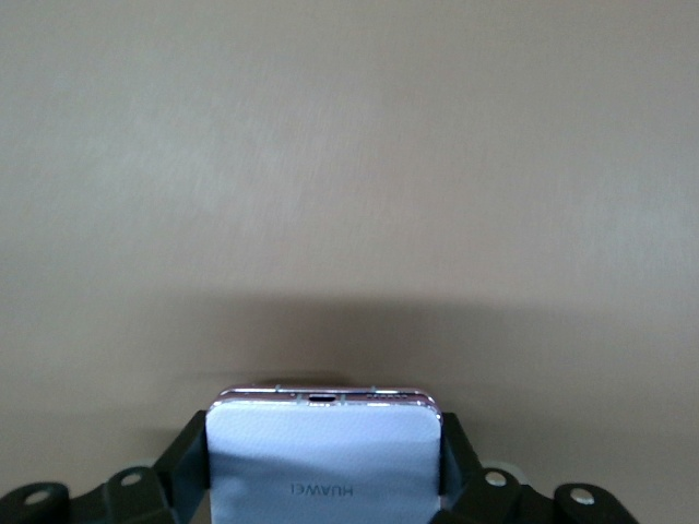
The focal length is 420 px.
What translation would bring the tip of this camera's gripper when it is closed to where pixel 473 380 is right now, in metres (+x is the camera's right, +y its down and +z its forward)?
(0.060, -0.015, 0.010)

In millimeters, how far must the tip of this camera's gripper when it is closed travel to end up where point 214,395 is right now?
45

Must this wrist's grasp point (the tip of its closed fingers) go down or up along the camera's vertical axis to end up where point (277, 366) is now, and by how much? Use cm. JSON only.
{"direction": "up", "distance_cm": 2.3}

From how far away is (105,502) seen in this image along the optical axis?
0.329ft

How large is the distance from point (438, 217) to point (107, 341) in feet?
0.449

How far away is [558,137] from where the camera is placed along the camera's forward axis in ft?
0.562

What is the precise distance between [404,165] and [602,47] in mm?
95

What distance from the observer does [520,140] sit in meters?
0.170

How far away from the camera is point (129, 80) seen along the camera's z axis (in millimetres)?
155

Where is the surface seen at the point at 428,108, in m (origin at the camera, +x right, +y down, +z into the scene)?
(0.030, -0.062, 0.166)

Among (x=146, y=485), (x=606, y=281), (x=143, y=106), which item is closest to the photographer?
(x=146, y=485)

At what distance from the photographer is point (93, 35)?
153 millimetres

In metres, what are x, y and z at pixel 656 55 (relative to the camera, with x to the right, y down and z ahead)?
(0.125, -0.087, 0.173)

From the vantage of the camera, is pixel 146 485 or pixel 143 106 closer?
pixel 146 485

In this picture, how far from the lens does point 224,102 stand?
0.159 m

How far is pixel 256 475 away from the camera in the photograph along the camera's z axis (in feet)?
0.435

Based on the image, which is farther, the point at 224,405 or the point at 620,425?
the point at 620,425

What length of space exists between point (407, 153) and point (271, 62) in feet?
0.204

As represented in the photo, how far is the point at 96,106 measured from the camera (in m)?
0.155

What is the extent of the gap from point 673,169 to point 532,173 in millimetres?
62

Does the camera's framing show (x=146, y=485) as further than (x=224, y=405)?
No

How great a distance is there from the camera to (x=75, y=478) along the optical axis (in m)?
0.162

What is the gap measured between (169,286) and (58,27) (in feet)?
0.332

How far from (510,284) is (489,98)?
7.5 centimetres

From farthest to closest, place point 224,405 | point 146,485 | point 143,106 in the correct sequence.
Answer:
1. point 143,106
2. point 224,405
3. point 146,485

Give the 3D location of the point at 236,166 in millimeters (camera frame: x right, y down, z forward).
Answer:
(-44, -38, 161)

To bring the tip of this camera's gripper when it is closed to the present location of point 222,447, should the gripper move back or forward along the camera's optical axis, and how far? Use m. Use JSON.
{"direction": "back", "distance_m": 0.032}
